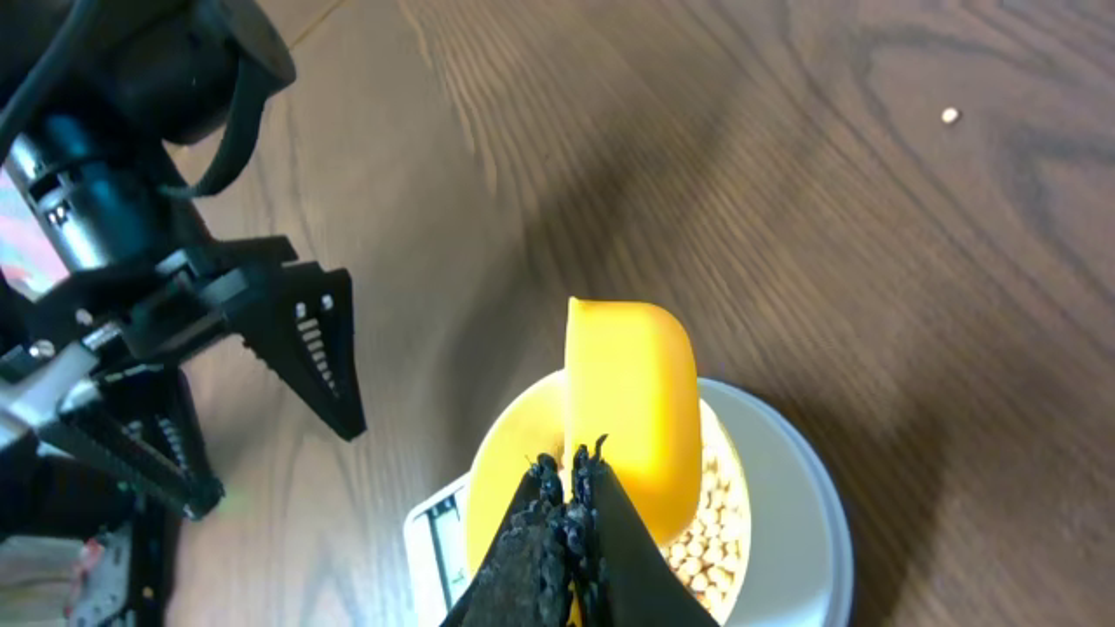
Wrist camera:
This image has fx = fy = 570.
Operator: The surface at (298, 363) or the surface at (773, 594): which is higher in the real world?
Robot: The surface at (298, 363).
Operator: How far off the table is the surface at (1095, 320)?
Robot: 0 millimeters.
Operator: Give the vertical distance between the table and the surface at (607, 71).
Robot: 0 millimeters.
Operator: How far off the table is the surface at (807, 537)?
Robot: 39 millimeters.
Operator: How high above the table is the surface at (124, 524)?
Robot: 28 millimeters.
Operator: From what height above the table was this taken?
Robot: 287 millimeters.
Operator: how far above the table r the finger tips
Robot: 200 millimeters.
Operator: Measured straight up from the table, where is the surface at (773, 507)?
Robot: 40 millimeters.
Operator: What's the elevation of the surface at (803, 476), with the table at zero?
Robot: 37 millimeters.
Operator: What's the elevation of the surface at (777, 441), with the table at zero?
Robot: 38 millimeters.
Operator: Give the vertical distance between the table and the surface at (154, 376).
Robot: 147 millimeters.
